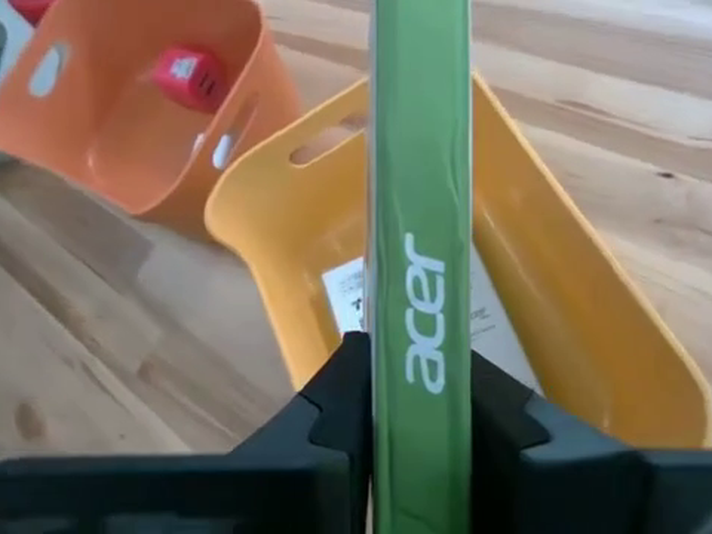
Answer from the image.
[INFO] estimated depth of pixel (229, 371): 29.7cm.
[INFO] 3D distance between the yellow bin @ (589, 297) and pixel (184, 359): 24.1cm.
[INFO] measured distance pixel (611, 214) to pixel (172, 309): 27.5cm.
